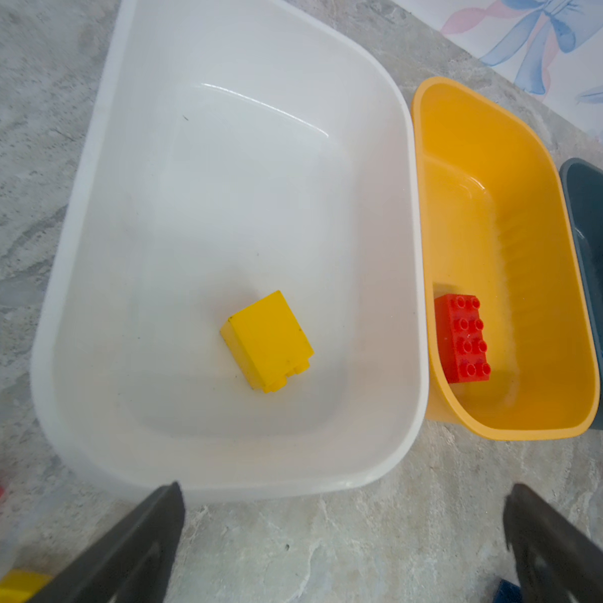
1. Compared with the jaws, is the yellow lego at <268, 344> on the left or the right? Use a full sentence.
Aligning the TCP with the yellow lego at <268, 344> requires a shift to the left.
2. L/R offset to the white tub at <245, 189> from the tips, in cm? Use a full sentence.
I need to move sideways to line up with the white tub at <245, 189>, and the move is 6.2 cm to the left.
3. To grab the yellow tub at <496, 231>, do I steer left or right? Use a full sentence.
Relative to the end effector, the yellow tub at <496, 231> falls on the right.
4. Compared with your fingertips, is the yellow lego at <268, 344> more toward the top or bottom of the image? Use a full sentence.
The yellow lego at <268, 344> is nearer the top of the image than the fingertips.
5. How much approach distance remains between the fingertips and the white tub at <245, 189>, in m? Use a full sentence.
Measured along the approach axis, the fingertips are short of the white tub at <245, 189> by 0.174 m.
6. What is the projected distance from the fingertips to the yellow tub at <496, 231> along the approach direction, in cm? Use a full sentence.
In the pointing direction, the distance still to close between the jaws and the yellow tub at <496, 231> is 27.1 cm.
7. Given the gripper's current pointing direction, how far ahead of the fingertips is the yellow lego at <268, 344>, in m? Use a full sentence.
Only counting the approach direction, the yellow lego at <268, 344> is forward of the fingertip plane by 0.089 m.
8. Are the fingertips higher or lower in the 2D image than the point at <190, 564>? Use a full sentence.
The fingertips are higher in the 2D image.
